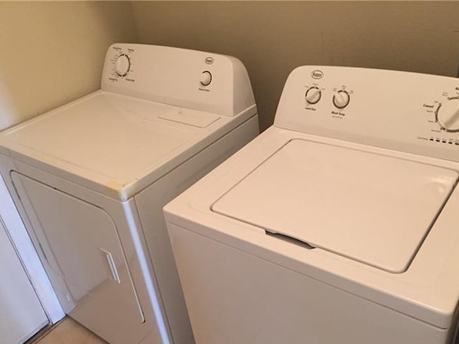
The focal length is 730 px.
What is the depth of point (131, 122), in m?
1.910
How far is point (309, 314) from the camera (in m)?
1.411
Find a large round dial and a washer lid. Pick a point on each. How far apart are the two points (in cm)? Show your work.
Large round dial: at (454, 114), depth ≈ 153.5 cm
Washer lid: at (343, 201), depth ≈ 147.5 cm
Difference in the image plane ≈ 30.5 cm
Depth difference = 153.5 - 147.5 = 6.0 cm
Total distance = sqrt(difference in the image plane^2 + depth difference^2) = sqrt(30.5^2 + 6.0^2) = 31.1 cm
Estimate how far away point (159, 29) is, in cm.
215.9
